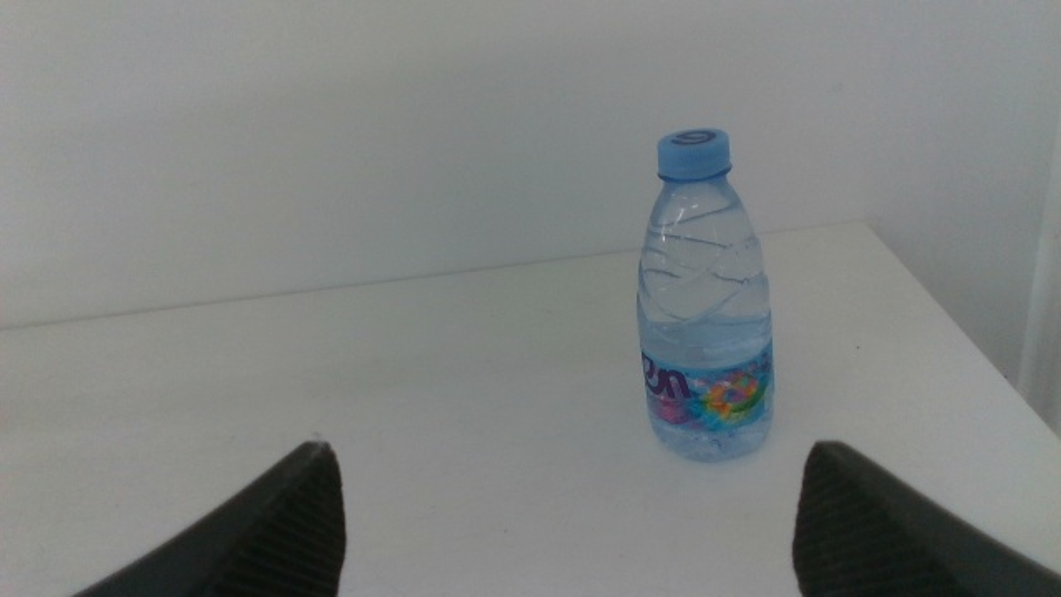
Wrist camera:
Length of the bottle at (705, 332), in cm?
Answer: 16.0 cm
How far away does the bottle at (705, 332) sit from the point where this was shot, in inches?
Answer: 13.3 in
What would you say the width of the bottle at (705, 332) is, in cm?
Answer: 5.9 cm
